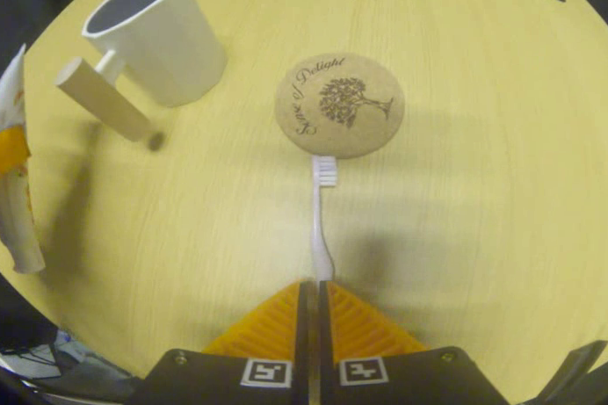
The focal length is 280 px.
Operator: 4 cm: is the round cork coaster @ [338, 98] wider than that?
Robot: yep
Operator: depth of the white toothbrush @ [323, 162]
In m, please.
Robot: 0.154 m, roughly.
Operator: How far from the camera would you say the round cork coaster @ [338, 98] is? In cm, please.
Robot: It's about 16.8 cm away.
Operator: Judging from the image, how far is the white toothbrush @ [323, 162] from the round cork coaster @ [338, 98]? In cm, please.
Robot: roughly 4.8 cm
